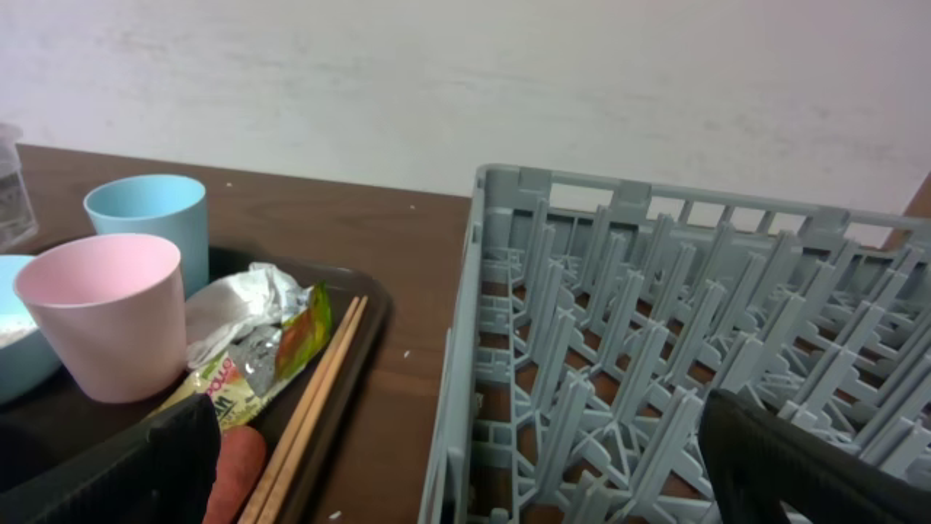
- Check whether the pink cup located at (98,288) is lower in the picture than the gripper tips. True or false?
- False
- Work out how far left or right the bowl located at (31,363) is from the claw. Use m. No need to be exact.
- Left 0.26 m
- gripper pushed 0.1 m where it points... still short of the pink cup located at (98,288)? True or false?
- True
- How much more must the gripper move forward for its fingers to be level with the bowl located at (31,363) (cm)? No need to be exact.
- About 15 cm
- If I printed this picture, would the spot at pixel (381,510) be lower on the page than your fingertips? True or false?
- True
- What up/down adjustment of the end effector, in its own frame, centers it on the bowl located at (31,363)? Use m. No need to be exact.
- Down 0.10 m
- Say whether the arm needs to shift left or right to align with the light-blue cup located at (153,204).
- Left
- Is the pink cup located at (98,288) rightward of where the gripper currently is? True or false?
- False
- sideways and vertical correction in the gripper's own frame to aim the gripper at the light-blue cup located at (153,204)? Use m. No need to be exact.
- Left 0.24 m, down 0.04 m
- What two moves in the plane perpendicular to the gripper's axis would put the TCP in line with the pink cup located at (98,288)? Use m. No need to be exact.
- Left 0.23 m, down 0.07 m
